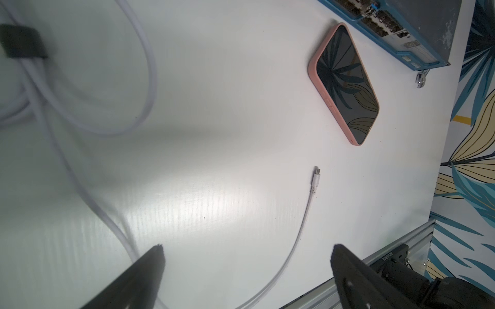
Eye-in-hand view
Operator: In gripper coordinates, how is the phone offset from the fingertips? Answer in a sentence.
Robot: Measured from the fingertips in the gripper frame, the phone lies 126 millimeters to the right, 61 millimeters up and 172 millimeters forward.
